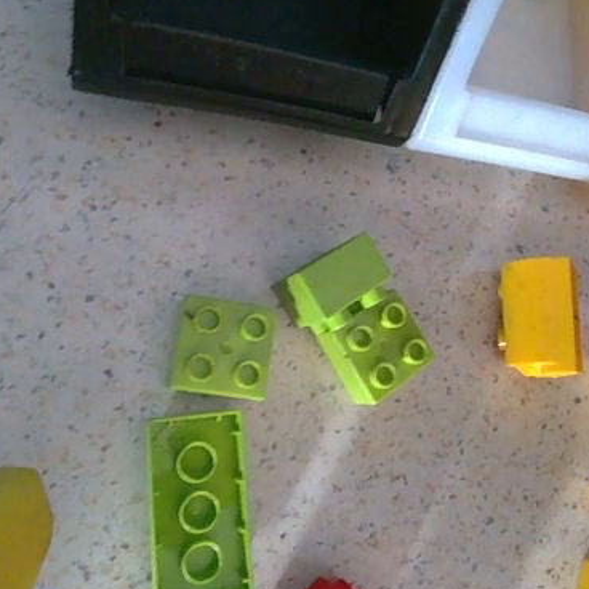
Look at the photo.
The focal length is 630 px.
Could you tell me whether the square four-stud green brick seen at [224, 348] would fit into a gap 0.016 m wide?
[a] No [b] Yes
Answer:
a
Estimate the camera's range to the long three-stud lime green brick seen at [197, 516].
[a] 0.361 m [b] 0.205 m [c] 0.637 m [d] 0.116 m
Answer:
b
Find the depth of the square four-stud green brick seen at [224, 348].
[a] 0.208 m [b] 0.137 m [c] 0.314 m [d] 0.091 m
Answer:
a
